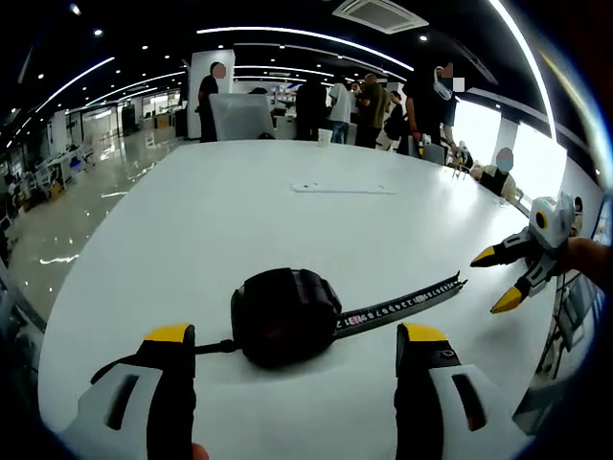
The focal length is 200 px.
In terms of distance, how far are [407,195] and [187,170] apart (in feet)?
2.289

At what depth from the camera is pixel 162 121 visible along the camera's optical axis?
12.782ft

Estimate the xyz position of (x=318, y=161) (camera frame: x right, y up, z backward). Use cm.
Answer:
(5.7, 26.6, -71.0)

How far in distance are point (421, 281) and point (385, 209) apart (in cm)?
22.5

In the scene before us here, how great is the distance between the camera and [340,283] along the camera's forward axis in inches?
10.04

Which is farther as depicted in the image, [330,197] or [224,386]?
[330,197]

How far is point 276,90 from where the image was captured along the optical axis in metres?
4.637

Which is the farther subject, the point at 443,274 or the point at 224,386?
the point at 443,274

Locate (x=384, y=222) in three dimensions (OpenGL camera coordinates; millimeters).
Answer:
(170, 23, -396)

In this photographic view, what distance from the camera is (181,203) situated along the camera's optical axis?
37.8cm

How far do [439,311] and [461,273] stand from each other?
0.131 m

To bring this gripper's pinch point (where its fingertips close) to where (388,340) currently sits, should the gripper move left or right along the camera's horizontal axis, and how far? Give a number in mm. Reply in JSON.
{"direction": "right", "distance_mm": 92}

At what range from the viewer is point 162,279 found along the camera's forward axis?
0.221 m

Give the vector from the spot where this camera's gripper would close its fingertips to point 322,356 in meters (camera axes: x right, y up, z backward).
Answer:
(0.016, -0.064, -0.058)

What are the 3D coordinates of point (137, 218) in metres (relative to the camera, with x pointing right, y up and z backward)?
(-0.348, 0.031, -0.319)

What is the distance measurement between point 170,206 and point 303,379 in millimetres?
407

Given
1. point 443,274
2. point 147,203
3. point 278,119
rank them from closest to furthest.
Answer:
1. point 443,274
2. point 147,203
3. point 278,119

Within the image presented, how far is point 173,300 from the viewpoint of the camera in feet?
0.655

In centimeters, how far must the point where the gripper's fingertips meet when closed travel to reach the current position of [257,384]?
9.5

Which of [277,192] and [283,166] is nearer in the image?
[277,192]

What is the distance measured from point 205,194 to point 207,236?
0.549 ft

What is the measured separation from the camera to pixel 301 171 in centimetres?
59.4

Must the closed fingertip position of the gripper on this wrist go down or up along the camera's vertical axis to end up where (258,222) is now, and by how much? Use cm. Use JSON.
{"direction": "up", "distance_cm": 7.8}

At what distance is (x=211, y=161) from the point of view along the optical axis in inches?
24.63

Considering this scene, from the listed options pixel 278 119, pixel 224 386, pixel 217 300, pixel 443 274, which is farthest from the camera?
pixel 278 119

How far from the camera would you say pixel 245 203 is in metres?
0.397

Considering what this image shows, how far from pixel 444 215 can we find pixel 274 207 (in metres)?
0.484
